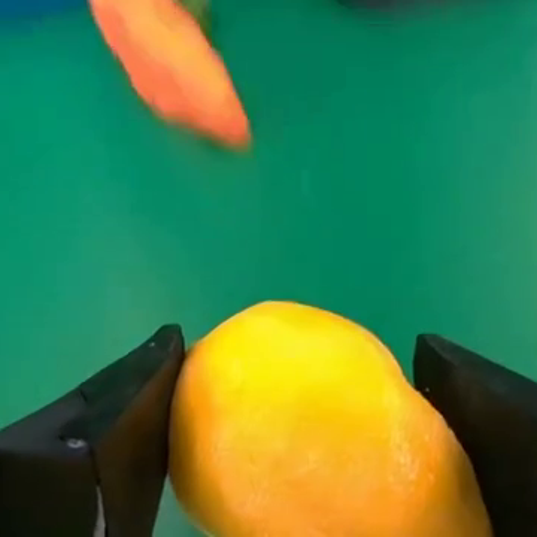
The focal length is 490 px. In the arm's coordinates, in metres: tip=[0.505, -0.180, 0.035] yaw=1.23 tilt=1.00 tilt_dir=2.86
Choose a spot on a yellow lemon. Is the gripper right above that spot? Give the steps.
Yellow lemon: at (315, 425)
Going straight down, the gripper lands at: (296, 357)
Offset right in the picture ≈ 0.003 m
Offset up in the picture ≈ -0.023 m
Picture right, in the arm's axes = (cos(yaw), sin(yaw)) = (cos(1.23), sin(1.23)) = (0.334, 0.942)
Picture up, in the arm's axes = (-sin(yaw), cos(yaw)) = (-0.942, 0.334)
Move = offset right * picture right + offset up * picture up = 0.003 * (0.334, 0.942) + (-0.023) * (-0.942, 0.334) = (0.023, -0.005) m
Goal = tip + move = (0.505, -0.180) + (0.023, -0.005) = (0.528, -0.185) m
Length of the move = sqrt(0.023^2 + (-0.005)^2) = 0.024 m
Lined up (within 0.02 m)? 0.024 >= 0.02, so no
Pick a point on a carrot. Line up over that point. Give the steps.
Carrot: at (170, 67)
Going straight down, the gripper lands at: (296, 357)
Offset right in the picture ≈ -0.043 m
Offset up in the picture ≈ 0.137 m
Picture right, in the arm's axes = (cos(yaw), sin(yaw)) = (cos(1.23), sin(1.23)) = (0.334, 0.942)
Picture up, in the arm's axes = (-sin(yaw), cos(yaw)) = (-0.942, 0.334)
Move = offset right * picture right + offset up * picture up = -0.043 * (0.334, 0.942) + 0.137 * (-0.942, 0.334) = (-0.143, 0.005) m
Goal = tip + move = (0.505, -0.180) + (-0.143, 0.005) = (0.362, -0.175) m
Length of the move = sqrt((-0.143)^2 + 0.005^2) = 0.143 m
Lined up before the move (within 0.02 m)? 0.143 >= 0.02, so no
